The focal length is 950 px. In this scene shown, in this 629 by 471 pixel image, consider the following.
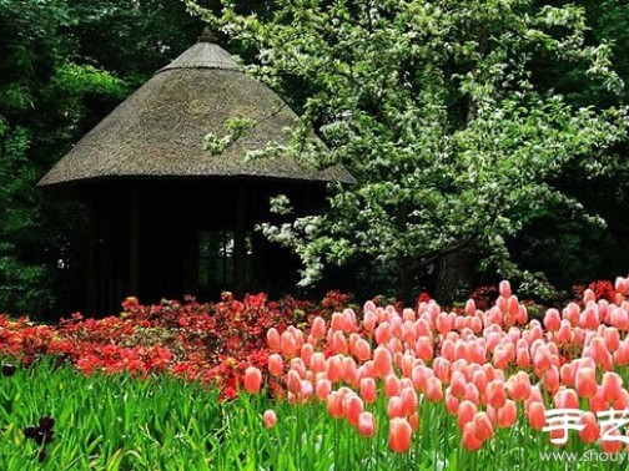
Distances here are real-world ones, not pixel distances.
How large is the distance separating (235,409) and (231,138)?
595cm

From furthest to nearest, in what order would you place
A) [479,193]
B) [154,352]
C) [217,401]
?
[479,193], [154,352], [217,401]

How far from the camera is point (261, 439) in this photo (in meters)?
3.56

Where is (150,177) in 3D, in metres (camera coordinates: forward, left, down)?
(12.45, 2.14, -0.76)

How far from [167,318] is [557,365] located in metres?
5.62

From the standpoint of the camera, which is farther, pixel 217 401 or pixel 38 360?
pixel 38 360

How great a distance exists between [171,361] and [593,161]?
16.9ft

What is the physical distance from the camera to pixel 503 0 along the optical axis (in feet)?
29.9

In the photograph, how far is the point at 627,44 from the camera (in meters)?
14.8

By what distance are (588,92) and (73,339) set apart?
990 centimetres

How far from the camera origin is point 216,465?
3.15 m

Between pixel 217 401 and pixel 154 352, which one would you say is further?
pixel 154 352

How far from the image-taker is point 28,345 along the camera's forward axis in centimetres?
652

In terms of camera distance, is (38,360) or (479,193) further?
(479,193)

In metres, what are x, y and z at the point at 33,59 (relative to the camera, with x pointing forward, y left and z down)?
(14.64, 4.30, -2.70)

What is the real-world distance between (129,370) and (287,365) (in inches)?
46.6

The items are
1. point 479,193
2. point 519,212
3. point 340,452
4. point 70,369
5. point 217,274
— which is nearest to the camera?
point 340,452

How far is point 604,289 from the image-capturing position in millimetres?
9278

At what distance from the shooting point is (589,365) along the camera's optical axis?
340cm

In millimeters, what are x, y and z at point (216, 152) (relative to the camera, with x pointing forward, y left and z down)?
(9413, 966, -819)

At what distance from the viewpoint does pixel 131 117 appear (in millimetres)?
13714

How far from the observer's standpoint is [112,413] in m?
3.83

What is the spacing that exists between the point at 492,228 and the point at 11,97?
342 inches
